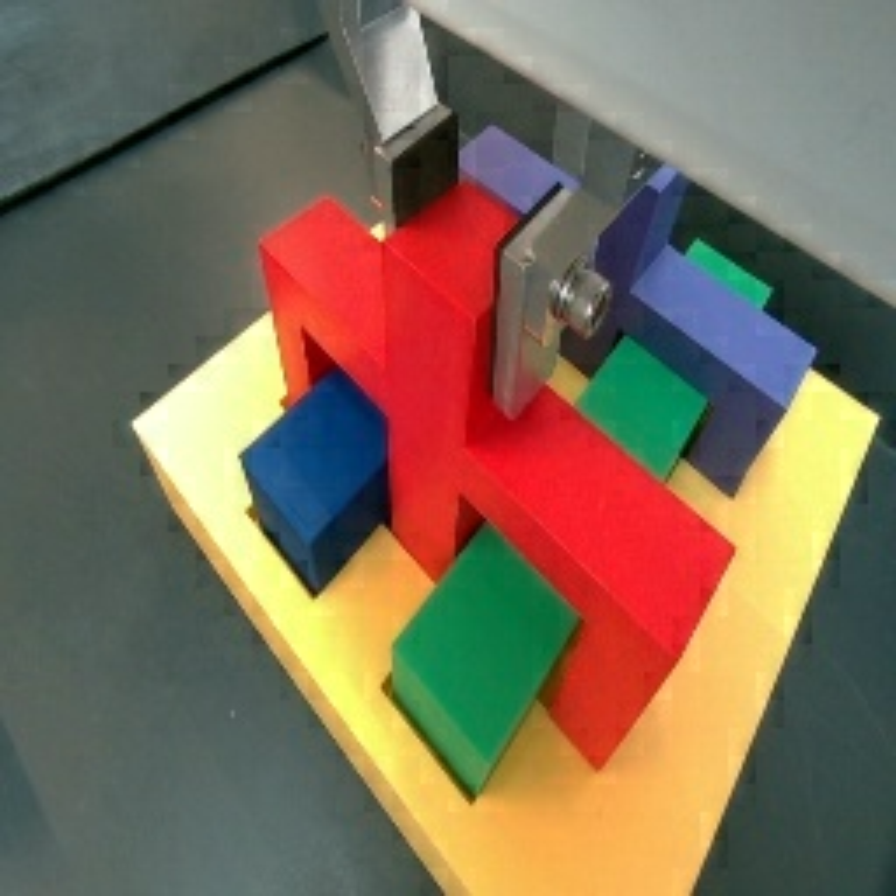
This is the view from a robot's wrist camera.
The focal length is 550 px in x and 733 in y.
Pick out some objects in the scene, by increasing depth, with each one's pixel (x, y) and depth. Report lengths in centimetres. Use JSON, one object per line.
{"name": "green block", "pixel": [467, 670], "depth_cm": 15.4}
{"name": "yellow board", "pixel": [544, 820], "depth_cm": 16.3}
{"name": "blue block", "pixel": [316, 481], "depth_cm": 18.0}
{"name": "purple block", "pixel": [750, 369], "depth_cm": 19.2}
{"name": "blue block", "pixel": [750, 365], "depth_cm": 19.3}
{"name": "green block", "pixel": [642, 404], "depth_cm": 20.2}
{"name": "purple block", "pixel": [495, 162], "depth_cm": 24.0}
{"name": "green block", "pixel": [701, 253], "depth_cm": 24.5}

